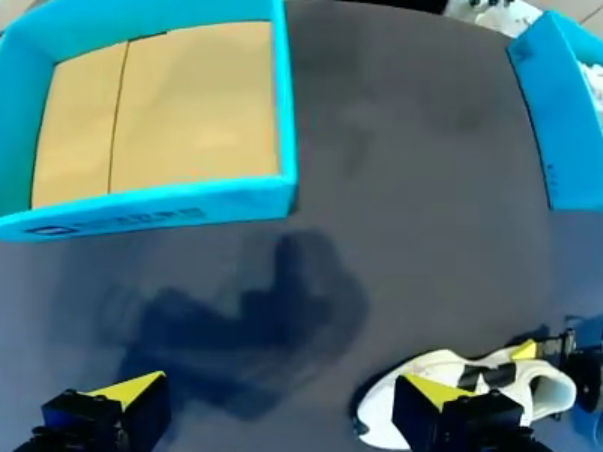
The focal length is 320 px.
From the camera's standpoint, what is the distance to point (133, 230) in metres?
0.334

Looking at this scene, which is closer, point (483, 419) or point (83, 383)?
point (483, 419)

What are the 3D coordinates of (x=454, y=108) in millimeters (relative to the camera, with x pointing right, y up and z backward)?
(217, 170, -392)

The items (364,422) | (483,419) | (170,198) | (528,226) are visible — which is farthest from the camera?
(528,226)

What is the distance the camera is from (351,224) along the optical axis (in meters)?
0.361

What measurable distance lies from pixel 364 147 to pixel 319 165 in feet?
0.201

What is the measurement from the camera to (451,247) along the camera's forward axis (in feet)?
1.207

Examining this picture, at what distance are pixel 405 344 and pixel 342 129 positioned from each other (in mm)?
270

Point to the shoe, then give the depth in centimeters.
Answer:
(490, 374), 29.1 centimeters

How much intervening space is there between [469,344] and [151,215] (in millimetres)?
405

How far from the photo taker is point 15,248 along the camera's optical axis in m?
0.324

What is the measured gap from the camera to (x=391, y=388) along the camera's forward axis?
30.0cm

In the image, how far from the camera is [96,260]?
0.334 metres

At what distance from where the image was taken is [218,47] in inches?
14.61

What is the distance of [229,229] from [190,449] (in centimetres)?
28.9

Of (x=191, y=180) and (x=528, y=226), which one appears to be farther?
(x=528, y=226)

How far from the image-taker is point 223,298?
34.1 cm

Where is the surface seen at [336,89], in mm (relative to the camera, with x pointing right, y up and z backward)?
(45, 176, -381)
